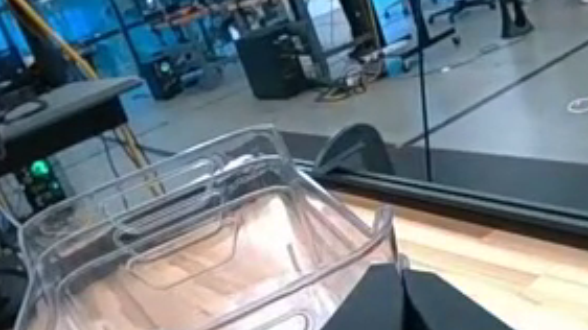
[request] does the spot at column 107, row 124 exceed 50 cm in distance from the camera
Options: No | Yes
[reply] Yes
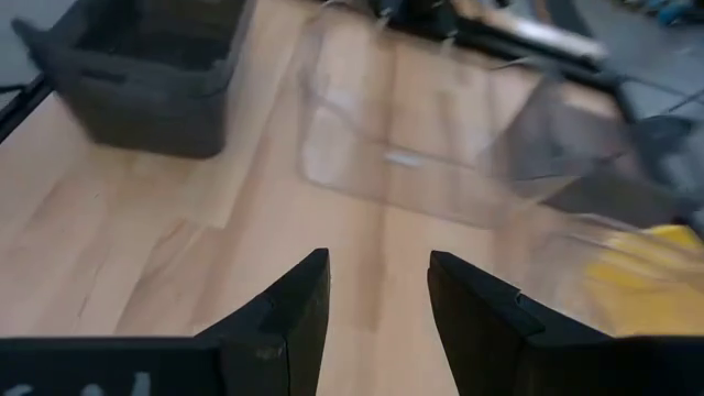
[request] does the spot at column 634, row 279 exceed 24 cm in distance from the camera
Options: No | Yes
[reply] Yes
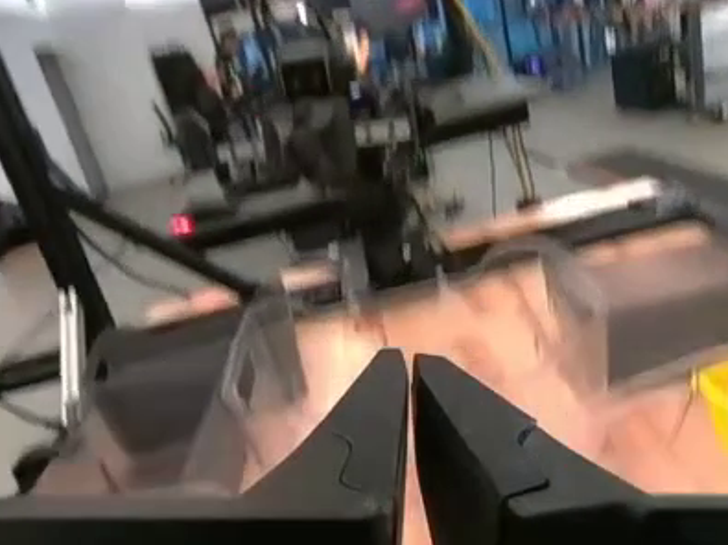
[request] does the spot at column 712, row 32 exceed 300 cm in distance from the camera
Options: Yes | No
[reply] Yes
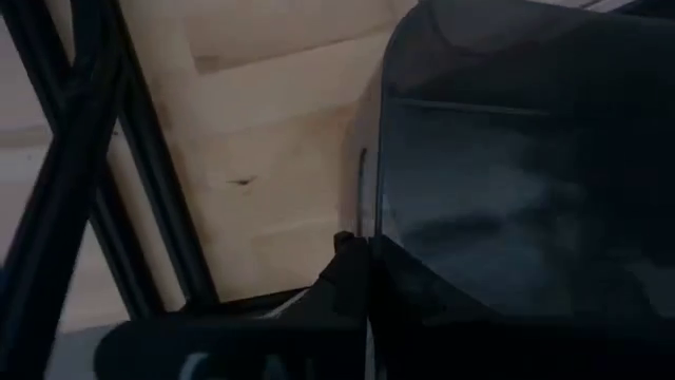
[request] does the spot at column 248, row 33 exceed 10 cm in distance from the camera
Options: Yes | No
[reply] Yes
